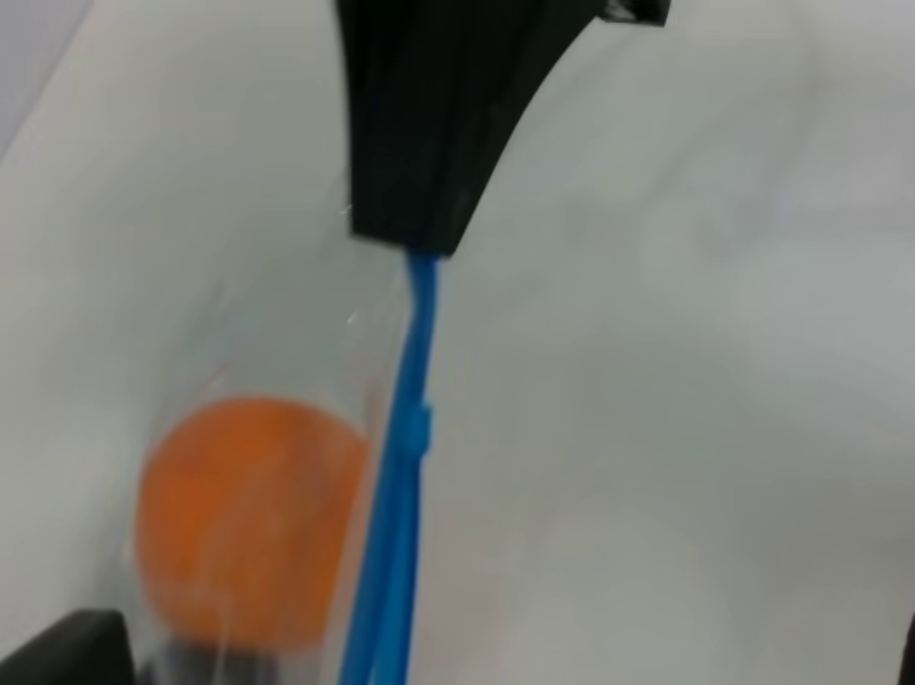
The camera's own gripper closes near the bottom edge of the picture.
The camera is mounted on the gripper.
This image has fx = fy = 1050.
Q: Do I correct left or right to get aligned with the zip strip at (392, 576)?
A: left
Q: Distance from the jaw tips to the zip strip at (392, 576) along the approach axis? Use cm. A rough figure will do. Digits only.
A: 23
